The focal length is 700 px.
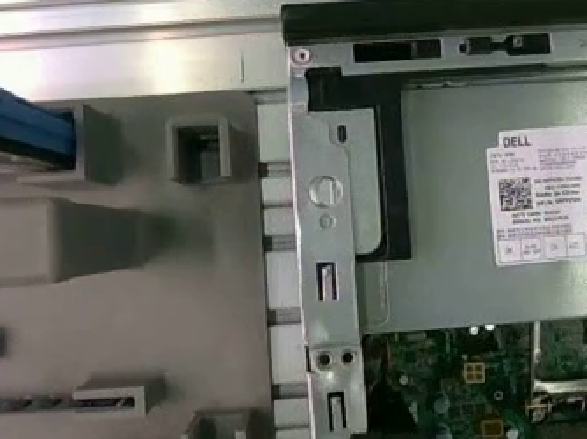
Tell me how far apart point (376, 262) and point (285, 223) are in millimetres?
165

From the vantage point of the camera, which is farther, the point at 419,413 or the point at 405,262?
the point at 419,413

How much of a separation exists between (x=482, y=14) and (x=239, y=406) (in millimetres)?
246

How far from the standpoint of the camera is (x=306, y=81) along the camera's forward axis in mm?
210

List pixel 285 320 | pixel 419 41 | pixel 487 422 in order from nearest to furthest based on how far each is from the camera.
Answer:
pixel 419 41 < pixel 487 422 < pixel 285 320

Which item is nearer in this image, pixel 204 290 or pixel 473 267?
pixel 473 267

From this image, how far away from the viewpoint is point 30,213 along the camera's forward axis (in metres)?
0.24

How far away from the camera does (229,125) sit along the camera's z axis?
0.34m

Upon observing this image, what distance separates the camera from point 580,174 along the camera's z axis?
216mm

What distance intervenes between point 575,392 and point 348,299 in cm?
20.0

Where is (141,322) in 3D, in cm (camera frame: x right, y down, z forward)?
(-7.9, 5.4, 37.4)

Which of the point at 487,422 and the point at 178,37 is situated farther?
the point at 178,37

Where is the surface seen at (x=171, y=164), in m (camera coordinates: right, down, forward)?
(-0.058, -0.027, 0.338)

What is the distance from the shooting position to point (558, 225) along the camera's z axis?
0.22 metres

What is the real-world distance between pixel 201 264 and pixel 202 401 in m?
0.07

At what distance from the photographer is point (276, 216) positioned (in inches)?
14.94

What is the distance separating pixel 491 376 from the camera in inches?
13.91

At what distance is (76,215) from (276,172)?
0.14 meters

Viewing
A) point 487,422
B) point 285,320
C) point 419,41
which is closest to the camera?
point 419,41

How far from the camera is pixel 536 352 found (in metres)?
0.34

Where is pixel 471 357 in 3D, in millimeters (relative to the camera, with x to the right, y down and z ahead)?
(91, 70, 352)

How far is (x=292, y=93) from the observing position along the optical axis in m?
0.21

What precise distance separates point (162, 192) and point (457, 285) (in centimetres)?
20.1
